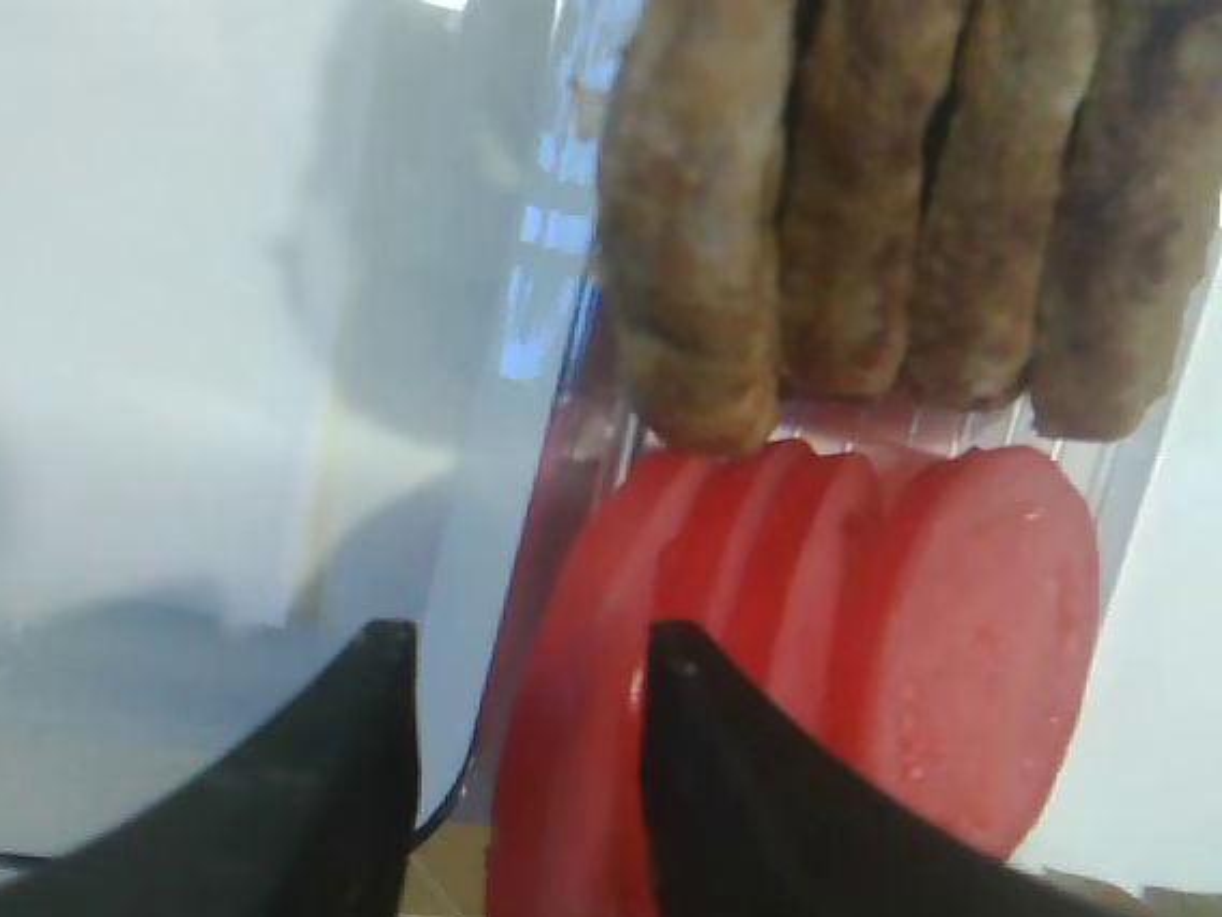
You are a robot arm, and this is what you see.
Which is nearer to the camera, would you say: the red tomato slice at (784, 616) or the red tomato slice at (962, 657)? The red tomato slice at (784, 616) is nearer the lens.
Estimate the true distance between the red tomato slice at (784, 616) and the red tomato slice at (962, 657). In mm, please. roughly 54 mm
